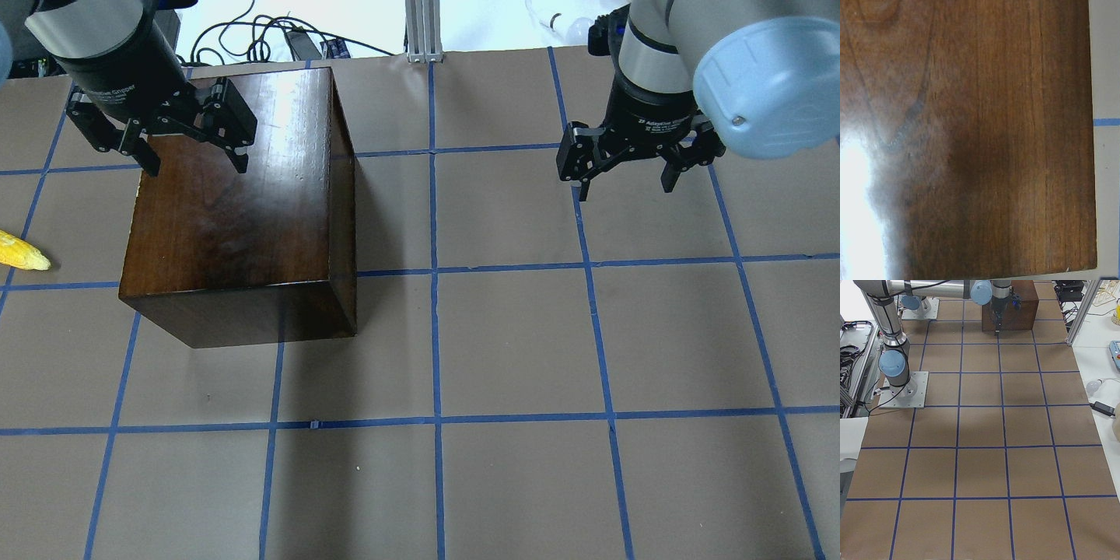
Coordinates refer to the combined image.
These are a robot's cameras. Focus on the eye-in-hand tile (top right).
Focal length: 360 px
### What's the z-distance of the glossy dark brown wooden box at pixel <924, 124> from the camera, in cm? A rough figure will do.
Around 28 cm.

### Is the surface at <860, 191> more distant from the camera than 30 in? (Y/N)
N

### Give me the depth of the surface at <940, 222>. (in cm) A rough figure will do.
Maybe 29 cm.

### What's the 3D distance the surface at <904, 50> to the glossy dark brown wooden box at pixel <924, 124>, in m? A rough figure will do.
Straight line: 0.06 m.

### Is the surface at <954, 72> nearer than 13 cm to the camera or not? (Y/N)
N

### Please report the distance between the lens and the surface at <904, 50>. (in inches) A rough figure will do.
It's about 11 in away.

